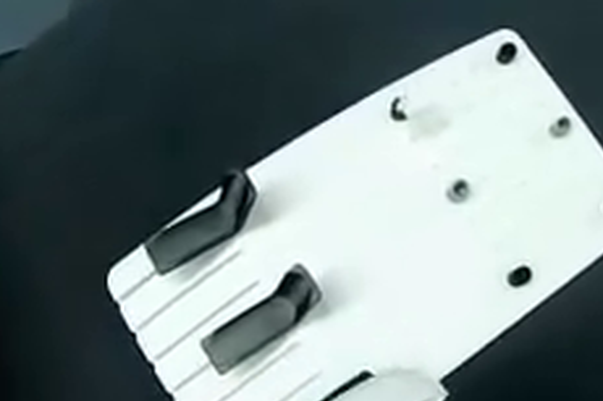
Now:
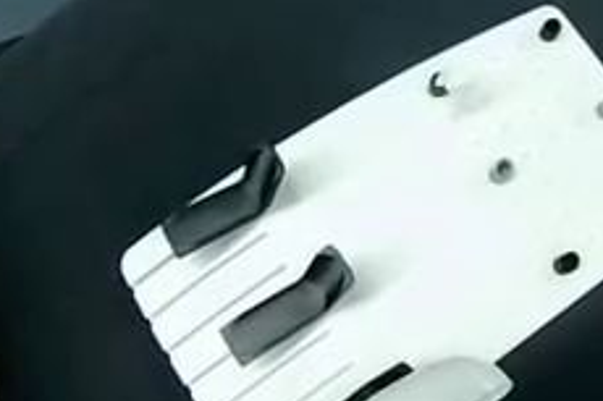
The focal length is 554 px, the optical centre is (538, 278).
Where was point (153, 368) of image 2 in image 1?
[139, 376]
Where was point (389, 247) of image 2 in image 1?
[352, 264]
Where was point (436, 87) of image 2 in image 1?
[397, 112]
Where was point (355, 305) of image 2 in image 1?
[322, 318]
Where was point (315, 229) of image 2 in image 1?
[286, 248]
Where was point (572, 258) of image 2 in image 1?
[525, 271]
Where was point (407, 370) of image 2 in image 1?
[368, 377]
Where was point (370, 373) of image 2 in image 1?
[338, 380]
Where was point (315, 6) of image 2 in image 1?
[285, 33]
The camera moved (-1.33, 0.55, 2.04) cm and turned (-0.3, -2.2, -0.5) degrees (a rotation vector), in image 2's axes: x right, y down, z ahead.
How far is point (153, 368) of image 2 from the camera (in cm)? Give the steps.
Match in image 1: (139, 376)
Lens distortion: too large to triangulate
Depth by eye ≈ 23.5 cm
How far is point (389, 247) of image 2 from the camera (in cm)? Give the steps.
Match in image 1: (352, 264)
Lens distortion: too large to triangulate
Depth by eye ≈ 27.4 cm
